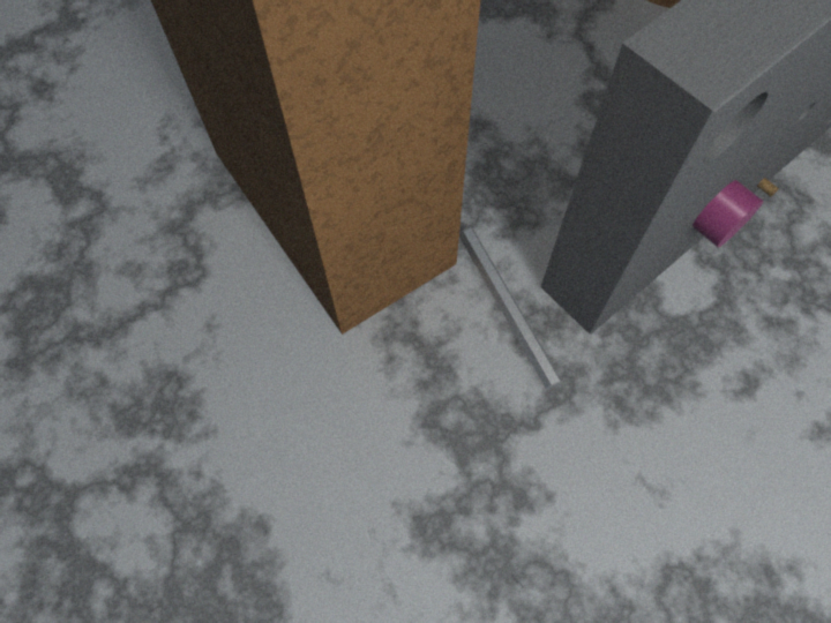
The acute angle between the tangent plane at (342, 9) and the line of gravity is 0°.
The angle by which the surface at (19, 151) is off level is 0°.
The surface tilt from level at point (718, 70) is 0°.
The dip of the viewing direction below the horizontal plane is 65°.
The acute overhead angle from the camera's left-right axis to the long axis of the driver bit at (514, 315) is 65°.
